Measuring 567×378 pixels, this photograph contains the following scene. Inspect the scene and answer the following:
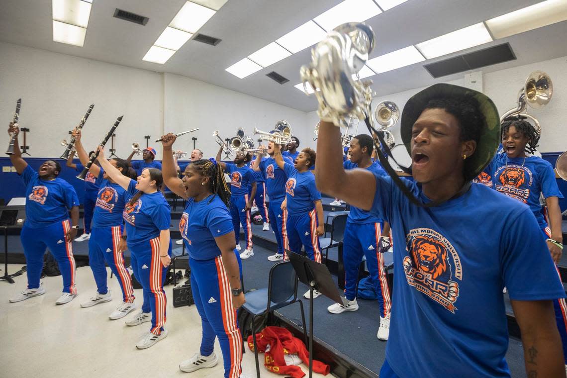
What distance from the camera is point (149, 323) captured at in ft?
12.3

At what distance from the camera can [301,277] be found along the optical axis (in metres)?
2.35

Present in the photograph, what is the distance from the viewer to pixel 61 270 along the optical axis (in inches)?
168

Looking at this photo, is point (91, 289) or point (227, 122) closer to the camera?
point (91, 289)

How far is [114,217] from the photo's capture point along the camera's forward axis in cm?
385

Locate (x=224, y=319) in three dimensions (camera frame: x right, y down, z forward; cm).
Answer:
(-49, 109, 235)

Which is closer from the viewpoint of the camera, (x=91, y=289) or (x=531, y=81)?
(x=91, y=289)

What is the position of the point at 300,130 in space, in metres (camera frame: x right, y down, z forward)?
(0.82, -2.87, 13.87)

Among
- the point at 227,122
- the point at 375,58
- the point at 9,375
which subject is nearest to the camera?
the point at 9,375

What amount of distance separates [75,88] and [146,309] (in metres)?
8.33

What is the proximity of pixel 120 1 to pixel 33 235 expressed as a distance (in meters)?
5.09

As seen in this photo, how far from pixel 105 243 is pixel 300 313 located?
9.03 ft

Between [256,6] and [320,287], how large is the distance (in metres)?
6.21

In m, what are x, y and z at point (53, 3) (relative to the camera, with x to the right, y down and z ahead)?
(-5.10, -4.12, 6.28)

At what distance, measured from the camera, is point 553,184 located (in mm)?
2588

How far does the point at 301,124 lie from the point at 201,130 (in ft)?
16.7

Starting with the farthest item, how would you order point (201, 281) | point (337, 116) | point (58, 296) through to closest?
point (58, 296), point (201, 281), point (337, 116)

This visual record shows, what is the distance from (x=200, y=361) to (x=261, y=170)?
14.3 feet

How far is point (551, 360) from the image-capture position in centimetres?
79

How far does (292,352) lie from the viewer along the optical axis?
2.91 m

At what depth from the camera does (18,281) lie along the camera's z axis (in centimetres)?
505

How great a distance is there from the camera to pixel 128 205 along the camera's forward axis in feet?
10.8

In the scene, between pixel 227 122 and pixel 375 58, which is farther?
pixel 227 122
